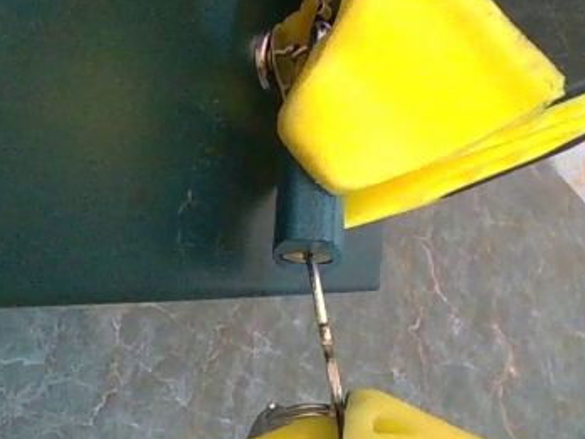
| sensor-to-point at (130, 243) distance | 0.078 m |
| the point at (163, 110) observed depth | 0.082 m |
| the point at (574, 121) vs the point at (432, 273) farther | The point at (432, 273) |
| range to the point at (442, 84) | 0.091 m |
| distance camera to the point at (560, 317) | 0.473 m |
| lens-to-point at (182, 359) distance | 0.254 m |
